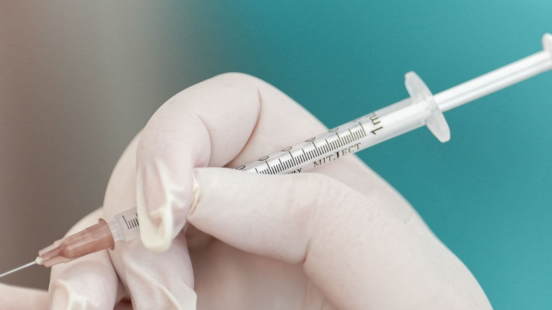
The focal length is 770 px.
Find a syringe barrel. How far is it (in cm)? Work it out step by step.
Position in the image: (344, 139)
Endpoints: (241, 169), (429, 108)
Apparent size = sqrt((429 - 241)**2 + (169 - 108)**2) = 198 px
Real size ~ 4.6 cm
Distance = focal length * real size / apparent size = 770 * 4.6 / 198 = 17.9 cm
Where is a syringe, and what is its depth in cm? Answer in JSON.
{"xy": [334, 142], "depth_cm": 18.0}
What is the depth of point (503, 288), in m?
0.25
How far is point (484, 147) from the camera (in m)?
0.25
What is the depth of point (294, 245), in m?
0.16
